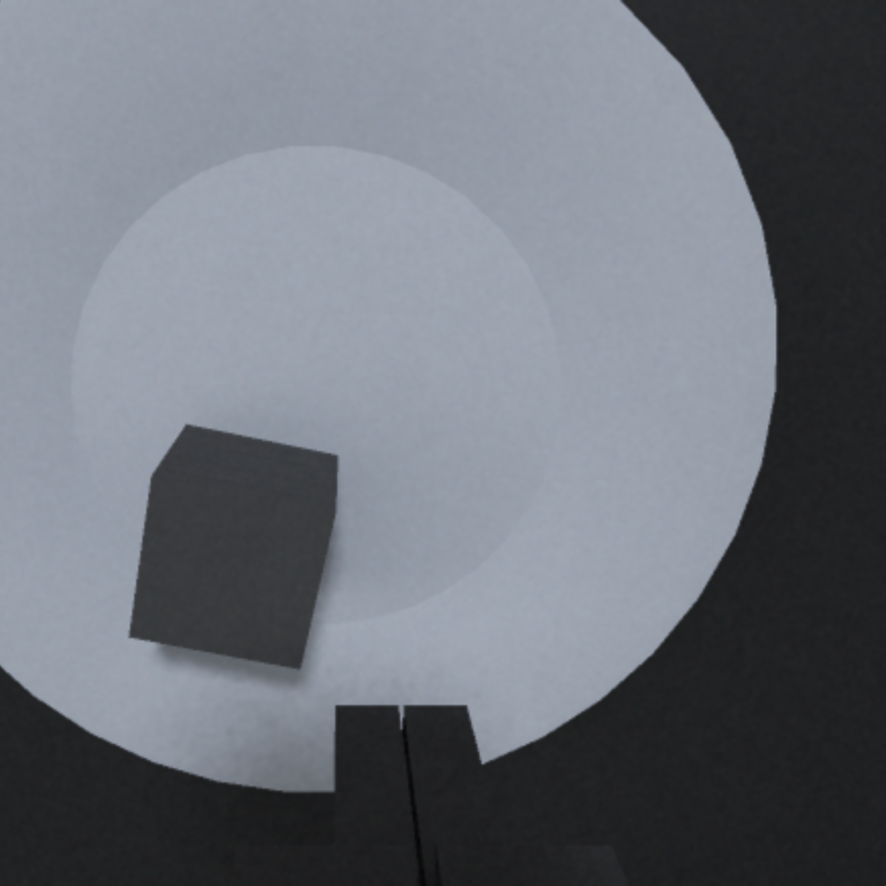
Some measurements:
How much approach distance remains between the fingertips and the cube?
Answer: 47 mm
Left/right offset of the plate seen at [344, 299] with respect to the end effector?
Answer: left by 8 mm
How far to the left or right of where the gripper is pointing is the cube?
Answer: left by 31 mm
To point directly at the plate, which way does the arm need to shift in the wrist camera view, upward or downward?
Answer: up
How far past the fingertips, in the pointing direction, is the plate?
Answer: 84 mm
